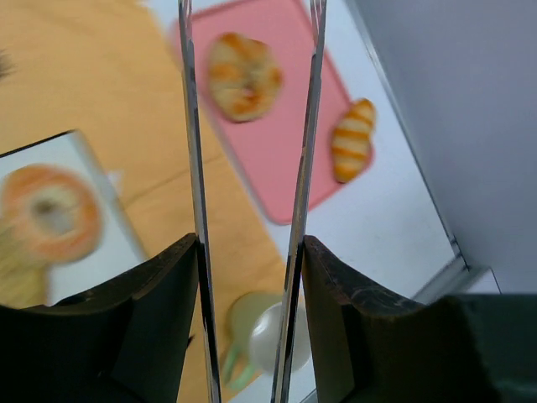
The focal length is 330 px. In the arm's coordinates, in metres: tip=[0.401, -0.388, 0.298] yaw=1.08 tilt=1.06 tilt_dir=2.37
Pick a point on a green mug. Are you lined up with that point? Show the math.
Green mug: pixel (260, 336)
Going straight down, the gripper lands at: (158, 240)
Offset right in the picture ~ 0.092 m
Offset up in the picture ~ -0.098 m
Picture right, in the arm's axes = (cos(yaw), sin(yaw)) = (cos(1.08), sin(1.08)) = (0.471, 0.882)
Picture up, in the arm's axes = (-sin(yaw), cos(yaw)) = (-0.882, 0.471)
Move = offset right * picture right + offset up * picture up = 0.092 * (0.471, 0.882) + (-0.098) * (-0.882, 0.471) = (0.130, 0.035) m
Target = tip + move = (0.401, -0.388) + (0.130, 0.035) = (0.531, -0.353) m
Distance to move = sqrt(0.130**2 + 0.035**2) = 0.135 m
Lined up (within 0.02 m)? 0.135 >= 0.02, so no
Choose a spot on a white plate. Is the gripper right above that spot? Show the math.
White plate: pixel (101, 252)
Going straight down, the gripper lands at: (158, 240)
Offset right in the picture ~ -0.062 m
Offset up in the picture ~ -0.013 m
Picture right, in the arm's axes = (cos(yaw), sin(yaw)) = (cos(1.08), sin(1.08)) = (0.471, 0.882)
Picture up, in the arm's axes = (-sin(yaw), cos(yaw)) = (-0.882, 0.471)
Move = offset right * picture right + offset up * picture up = -0.062 * (0.471, 0.882) + (-0.013) * (-0.882, 0.471) = (-0.018, -0.061) m
Target = tip + move = (0.401, -0.388) + (-0.018, -0.061) = (0.383, -0.449) m
Distance to move = sqrt((-0.018)**2 + (-0.061)**2) = 0.064 m
Lined up (within 0.02 m)? 0.064 >= 0.02, so no
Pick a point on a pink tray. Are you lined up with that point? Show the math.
Pink tray: pixel (277, 168)
Going straight down, the gripper lands at: (158, 240)
Offset right in the picture ~ 0.159 m
Offset up in the picture ~ 0.103 m
Picture right, in the arm's axes = (cos(yaw), sin(yaw)) = (cos(1.08), sin(1.08)) = (0.471, 0.882)
Picture up, in the arm's axes = (-sin(yaw), cos(yaw)) = (-0.882, 0.471)
Move = offset right * picture right + offset up * picture up = 0.159 * (0.471, 0.882) + 0.103 * (-0.882, 0.471) = (-0.016, 0.189) m
Target = tip + move = (0.401, -0.388) + (-0.016, 0.189) = (0.385, -0.199) m
Distance to move = sqrt((-0.016)**2 + 0.189**2) = 0.190 m
Lined up (within 0.02 m)? 0.190 >= 0.02, so no
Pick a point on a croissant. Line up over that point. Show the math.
Croissant: pixel (352, 140)
Going straight down, the gripper lands at: (158, 240)
Offset right in the picture ~ 0.263 m
Offset up in the picture ~ 0.147 m
Picture right, in the arm's axes = (cos(yaw), sin(yaw)) = (cos(1.08), sin(1.08)) = (0.471, 0.882)
Picture up, in the arm's axes = (-sin(yaw), cos(yaw)) = (-0.882, 0.471)
Move = offset right * picture right + offset up * picture up = 0.263 * (0.471, 0.882) + 0.147 * (-0.882, 0.471) = (-0.006, 0.301) m
Target = tip + move = (0.401, -0.388) + (-0.006, 0.301) = (0.395, -0.087) m
Distance to move = sqrt((-0.006)**2 + 0.301**2) = 0.301 m
Already lined up (within 0.02 m)? 0.301 >= 0.02, so no
